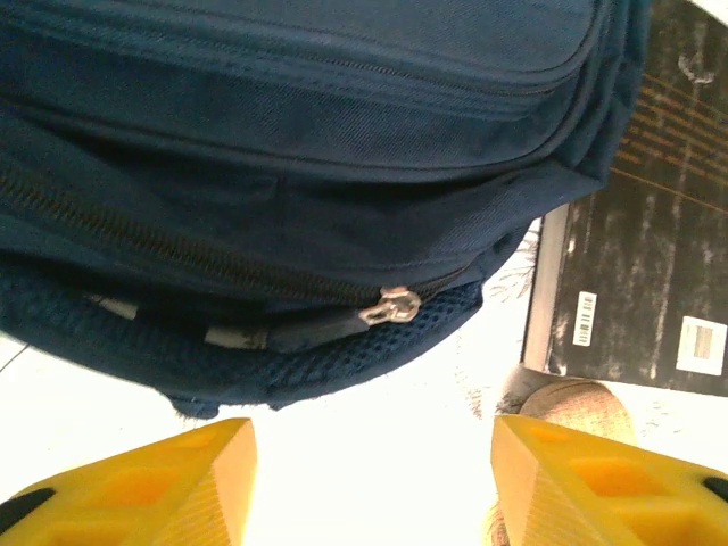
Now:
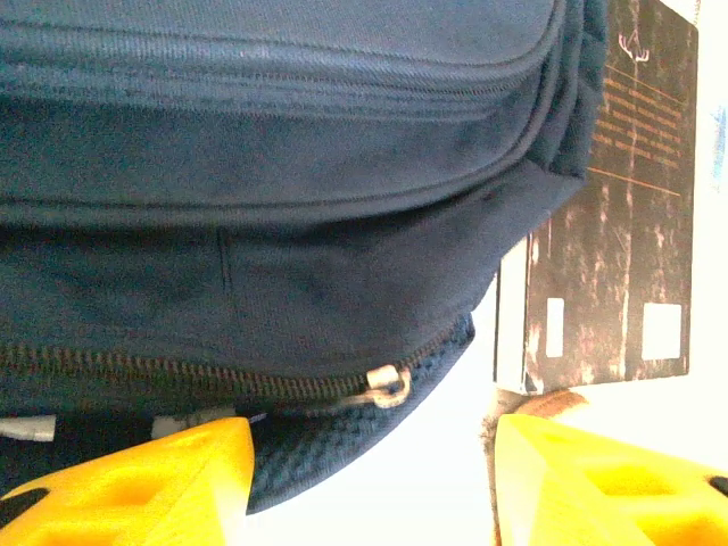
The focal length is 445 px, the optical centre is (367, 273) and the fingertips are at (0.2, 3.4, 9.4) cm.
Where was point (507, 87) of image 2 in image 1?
[535, 93]
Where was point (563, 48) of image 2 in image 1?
[601, 66]
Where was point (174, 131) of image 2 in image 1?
[261, 94]
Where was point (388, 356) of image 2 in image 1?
[401, 277]
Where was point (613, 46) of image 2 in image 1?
[672, 66]
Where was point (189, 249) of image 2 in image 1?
[255, 189]
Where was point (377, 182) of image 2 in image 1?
[410, 158]
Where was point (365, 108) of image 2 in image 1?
[409, 98]
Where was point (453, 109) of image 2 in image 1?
[484, 108]
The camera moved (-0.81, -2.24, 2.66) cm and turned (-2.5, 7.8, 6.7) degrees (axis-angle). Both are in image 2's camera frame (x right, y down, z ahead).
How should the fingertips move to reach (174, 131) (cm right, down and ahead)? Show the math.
In image 1: (261, 94)
Lens distortion: small
With the camera's turn undone = (261, 94) rotated by (2.5, -7.8, -6.7) degrees = (169, 80)
Parallax in y = 80 - 131 = -51 px
Pixels from centre = 80 - 273 = -193 px
Depth = (focal length × move down - pixels from centre × move ahead) / parallax = (445 × (-2.24) - (-193) × 2.66) / (-51) = (-996.8 - (-513.38)) / (-51) = -483.42 / (-51) = 9.5 cm
Right of the camera = (x - centre x) × depth / focal length = (174 - 367) × 9.5 / 445 = -4.1 cm
Down from the camera = (y - centre y) × depth / focal length = (131 - 273) × 9.5 / 445 = -3.0 cm
From the fingertips = (right, down, depth) - fingertips = (-4.1, -3.0, 9.5) - (0.2, 3.4, 9.4) = (-4.3, -6.4, 0.1) cm
Between the fingers? no
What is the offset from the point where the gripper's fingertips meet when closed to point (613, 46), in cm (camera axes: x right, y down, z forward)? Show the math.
In image 1: (672, 66)
Lens distortion: small
With the camera's turn undone = (672, 66) rotated by (2.5, -7.8, -6.7) degrees = (571, 29)
Parallax in x = 571 - 613 = -42 px
Pixels from centre = 571 - 367 = 204 px
Depth = (focal length × move right - pixels from centre × move ahead) / parallax = (445 × (-0.81) - 204 × 2.66) / (-42) = (-360.45 - 542.64) / (-42) = -903.09 / (-42) = 21.5 cm
Right of the camera ≈ 12.1 cm
Down from the camera ≈ -11.2 cm
From the fingertips = (right, down, depth) - fingertips = (12.1, -11.2, 21.5) - (0.2, 3.4, 9.4) = (11.9, -14.6, 12.1) cm
Between the fingers? no
